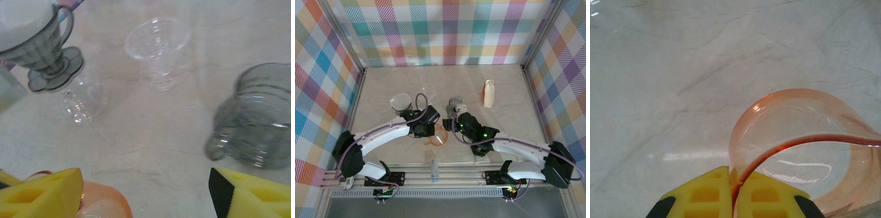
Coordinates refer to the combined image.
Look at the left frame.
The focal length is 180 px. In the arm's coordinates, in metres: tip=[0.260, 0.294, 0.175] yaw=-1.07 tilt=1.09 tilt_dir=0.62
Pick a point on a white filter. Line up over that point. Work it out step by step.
White filter: pixel (18, 20)
Spot straight below the gripper: (175, 211)
Gap right in the image ~ -0.130 m
Gap up in the image ~ 0.161 m
Image right, in the arm's axes = (cos(yaw), sin(yaw)) = (cos(-1.07), sin(-1.07)) = (0.480, -0.877)
Image up, in the arm's axes = (-sin(yaw), cos(yaw)) = (0.877, 0.480)
Move = gap right * image right + gap up * image up = -0.130 * (0.480, -0.877) + 0.161 * (0.877, 0.480) = (0.079, 0.191) m
Goal = tip + move = (0.260, 0.294) + (0.079, 0.191) = (0.339, 0.485) m
Distance to move = sqrt(0.079**2 + 0.191**2) = 0.207 m
Lined up before moving (within 0.02 m)? 0.207 >= 0.02, so no
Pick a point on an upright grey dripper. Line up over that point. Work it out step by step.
Upright grey dripper: pixel (50, 59)
Spot straight below the gripper: (175, 211)
Gap right in the image ~ -0.133 m
Gap up in the image ~ 0.164 m
Image right, in the arm's axes = (cos(yaw), sin(yaw)) = (cos(-1.07), sin(-1.07)) = (0.480, -0.877)
Image up, in the arm's axes = (-sin(yaw), cos(yaw)) = (0.877, 0.480)
Move = gap right * image right + gap up * image up = -0.133 * (0.480, -0.877) + 0.164 * (0.877, 0.480) = (0.080, 0.195) m
Goal = tip + move = (0.260, 0.294) + (0.080, 0.195) = (0.340, 0.489) m
Distance to move = sqrt(0.080**2 + 0.195**2) = 0.211 m
Lined up before moving (within 0.02 m)? 0.211 >= 0.02, so no
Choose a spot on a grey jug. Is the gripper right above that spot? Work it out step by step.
Grey jug: pixel (255, 122)
Spot straight below the gripper: (175, 211)
Gap right in the image ~ 0.090 m
Gap up in the image ~ 0.062 m
Image right, in the arm's axes = (cos(yaw), sin(yaw)) = (cos(-1.07), sin(-1.07)) = (0.480, -0.877)
Image up, in the arm's axes = (-sin(yaw), cos(yaw)) = (0.877, 0.480)
Move = gap right * image right + gap up * image up = 0.090 * (0.480, -0.877) + 0.062 * (0.877, 0.480) = (0.098, -0.049) m
Goal = tip + move = (0.260, 0.294) + (0.098, -0.049) = (0.358, 0.245) m
Distance to move = sqrt(0.098**2 + (-0.049)**2) = 0.110 m
Lined up (within 0.02 m)? 0.110 >= 0.02, so no
